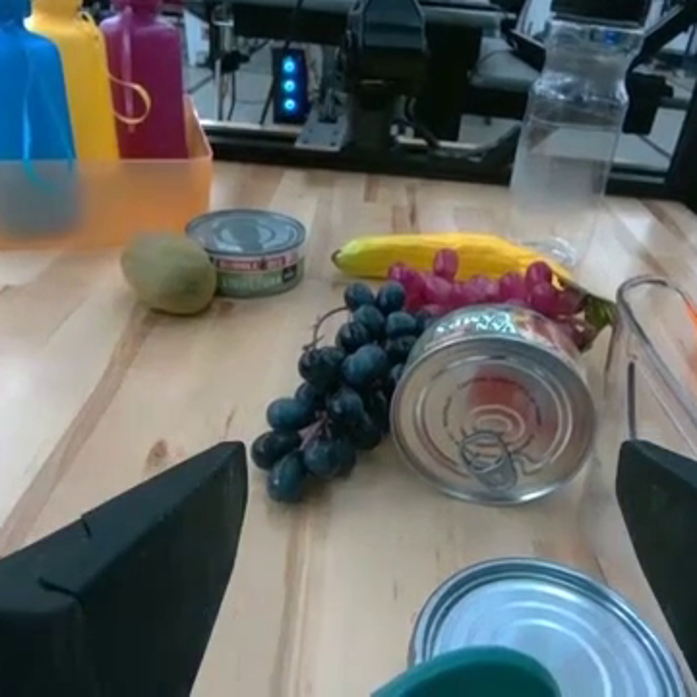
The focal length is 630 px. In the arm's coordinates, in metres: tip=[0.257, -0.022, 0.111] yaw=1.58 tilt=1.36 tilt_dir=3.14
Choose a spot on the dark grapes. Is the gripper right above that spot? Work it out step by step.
Dark grapes: at (333, 388)
Going straight down, the gripper lands: below the image
Error right in the image ≈ -0.025 m
Error up in the image ≈ 0.160 m
Image right, in the arm's axes = (cos(yaw), sin(yaw)) = (cos(1.58), sin(1.58)) = (-0.009, 1.000)
Image up, in the arm's axes = (-sin(yaw), cos(yaw)) = (-1.000, -0.009)
Move = error right · image right + error up · image up = -0.025 · (-0.009, 1.000) + 0.160 · (-1.000, -0.009) = (-0.160, -0.026) m
New position = tip + move = (0.257, -0.022) + (-0.160, -0.026) = (0.097, -0.048) m
Distance to move = √((-0.160)² + (-0.026)²) = 0.162 m
Lined up (within 0.02 m)? 0.162 ≥ 0.02, so no
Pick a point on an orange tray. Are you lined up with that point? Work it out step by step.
Orange tray: at (72, 184)
Going straight down, the gripper lands: below the image
Error right in the image ≈ -0.227 m
Error up in the image ≈ 0.359 m
Image right, in the arm's axes = (cos(yaw), sin(yaw)) = (cos(1.58), sin(1.58)) = (-0.009, 1.000)
Image up, in the arm's axes = (-sin(yaw), cos(yaw)) = (-1.000, -0.009)
Move = error right · image right + error up · image up = -0.227 · (-0.009, 1.000) + 0.359 · (-1.000, -0.009) = (-0.357, -0.230) m
New position = tip + move = (0.257, -0.022) + (-0.357, -0.230) = (-0.100, -0.252) m
Distance to move = √((-0.357)² + (-0.230)²) = 0.425 m
Lined up (within 0.02 m)? 0.425 ≥ 0.02, so no
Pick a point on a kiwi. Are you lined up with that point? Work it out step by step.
Kiwi: at (173, 275)
Going straight down, the gripper lands: below the image
Error right in the image ≈ -0.129 m
Error up in the image ≈ 0.263 m
Image right, in the arm's axes = (cos(yaw), sin(yaw)) = (cos(1.58), sin(1.58)) = (-0.009, 1.000)
Image up, in the arm's axes = (-sin(yaw), cos(yaw)) = (-1.000, -0.009)
Move = error right · image right + error up · image up = -0.129 · (-0.009, 1.000) + 0.263 · (-1.000, -0.009) = (-0.262, -0.131) m
New position = tip + move = (0.257, -0.022) + (-0.262, -0.131) = (-0.005, -0.153) m
Distance to move = √((-0.262)² + (-0.131)²) = 0.293 m
Lined up (within 0.02 m)? 0.293 ≥ 0.02, so no
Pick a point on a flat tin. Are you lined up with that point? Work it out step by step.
Flat tin: at (246, 250)
Going straight down, the gripper lands: below the image
Error right in the image ≈ -0.091 m
Error up in the image ≈ 0.303 m
Image right, in the arm's axes = (cos(yaw), sin(yaw)) = (cos(1.58), sin(1.58)) = (-0.009, 1.000)
Image up, in the arm's axes = (-sin(yaw), cos(yaw)) = (-1.000, -0.009)
Move = error right · image right + error up · image up = -0.091 · (-0.009, 1.000) + 0.303 · (-1.000, -0.009) = (-0.302, -0.094) m
New position = tip + move = (0.257, -0.022) + (-0.302, -0.094) = (-0.045, -0.116) m
Distance to move = √((-0.302)² + (-0.094)²) = 0.316 m
Lined up (within 0.02 m)? 0.316 ≥ 0.02, so no
